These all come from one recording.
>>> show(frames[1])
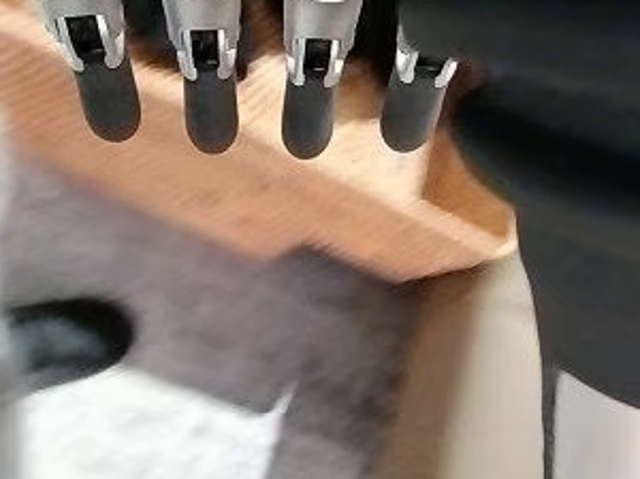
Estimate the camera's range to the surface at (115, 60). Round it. 15 centimeters
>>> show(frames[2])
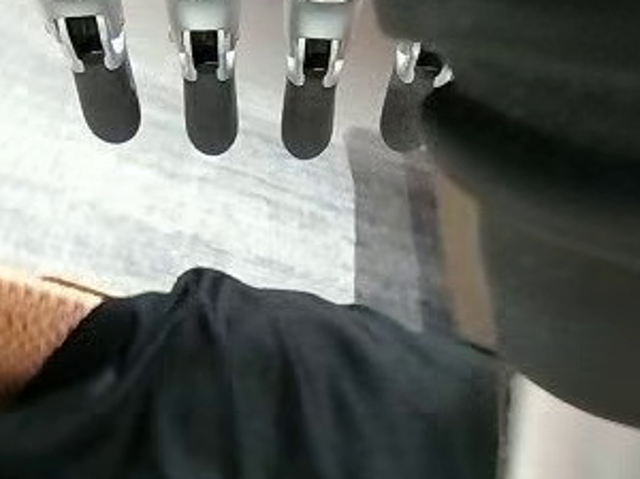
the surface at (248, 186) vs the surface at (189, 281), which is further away The surface at (248, 186)
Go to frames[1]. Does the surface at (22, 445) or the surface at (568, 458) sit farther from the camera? The surface at (22, 445)
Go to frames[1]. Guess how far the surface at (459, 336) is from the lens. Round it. 48 centimeters
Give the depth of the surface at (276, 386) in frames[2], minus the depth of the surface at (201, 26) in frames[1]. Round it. 17 centimeters
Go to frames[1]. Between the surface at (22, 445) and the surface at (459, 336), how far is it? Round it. 34 centimeters
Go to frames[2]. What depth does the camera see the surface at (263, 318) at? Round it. 33 centimeters
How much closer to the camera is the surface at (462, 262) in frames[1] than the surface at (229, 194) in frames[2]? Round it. 34 centimeters
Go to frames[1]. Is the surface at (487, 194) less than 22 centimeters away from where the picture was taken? No
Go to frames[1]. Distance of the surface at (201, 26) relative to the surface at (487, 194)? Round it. 39 centimeters
